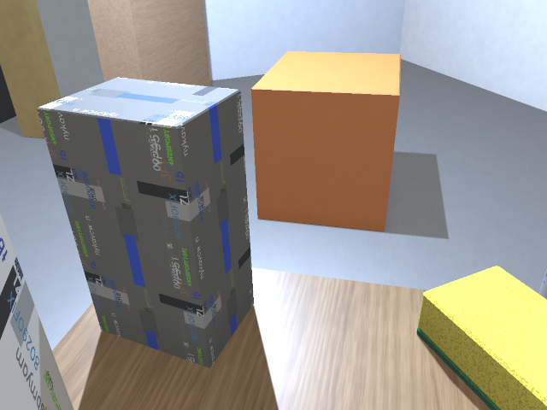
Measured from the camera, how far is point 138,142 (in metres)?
0.236

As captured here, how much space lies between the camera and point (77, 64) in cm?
313.1

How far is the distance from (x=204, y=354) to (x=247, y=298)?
5.7cm

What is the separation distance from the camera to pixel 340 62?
177.1cm

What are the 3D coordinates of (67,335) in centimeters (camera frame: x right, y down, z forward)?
(-14.9, 9.4, 33.5)

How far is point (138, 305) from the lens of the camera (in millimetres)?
303

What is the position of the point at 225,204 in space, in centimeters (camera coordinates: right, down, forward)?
(-2.9, 0.0, 28.2)

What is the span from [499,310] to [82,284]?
139.3 cm

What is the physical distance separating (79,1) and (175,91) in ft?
10.465

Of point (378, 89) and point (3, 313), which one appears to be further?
point (378, 89)

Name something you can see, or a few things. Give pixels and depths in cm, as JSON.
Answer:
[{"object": "box", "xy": [157, 209], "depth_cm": 25.3}]

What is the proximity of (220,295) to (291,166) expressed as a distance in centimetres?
133.3

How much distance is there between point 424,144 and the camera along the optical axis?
7.668 ft

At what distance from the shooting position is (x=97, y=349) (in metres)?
0.322

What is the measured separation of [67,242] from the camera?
65.45 inches

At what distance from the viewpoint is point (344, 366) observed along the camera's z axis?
0.999ft

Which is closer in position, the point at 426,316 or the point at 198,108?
the point at 198,108

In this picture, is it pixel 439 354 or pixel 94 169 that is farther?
pixel 439 354
